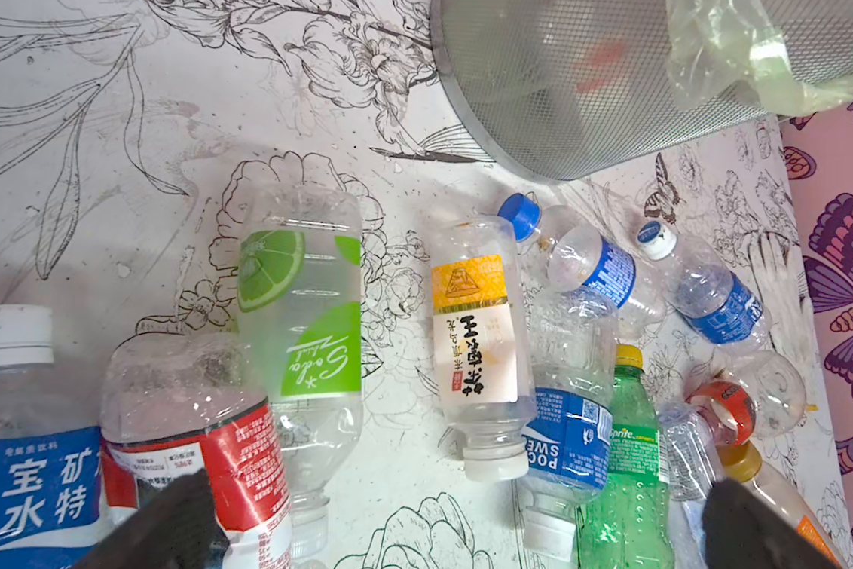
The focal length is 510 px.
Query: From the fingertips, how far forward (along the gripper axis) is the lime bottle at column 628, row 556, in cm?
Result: Approx. 14.4 centimeters.
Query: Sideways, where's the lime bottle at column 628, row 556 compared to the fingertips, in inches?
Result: Right 4.4 inches.
